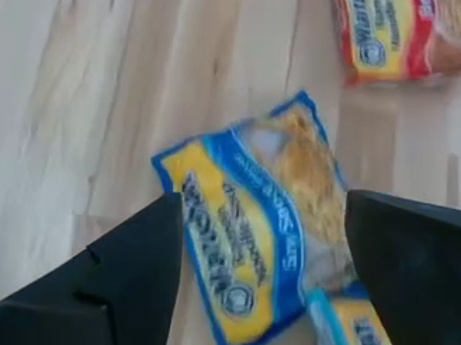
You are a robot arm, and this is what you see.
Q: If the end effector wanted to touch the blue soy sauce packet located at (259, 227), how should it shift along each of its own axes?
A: right 1.2 cm, down 9.6 cm, forward 15.0 cm
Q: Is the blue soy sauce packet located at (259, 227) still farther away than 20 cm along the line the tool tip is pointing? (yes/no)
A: no
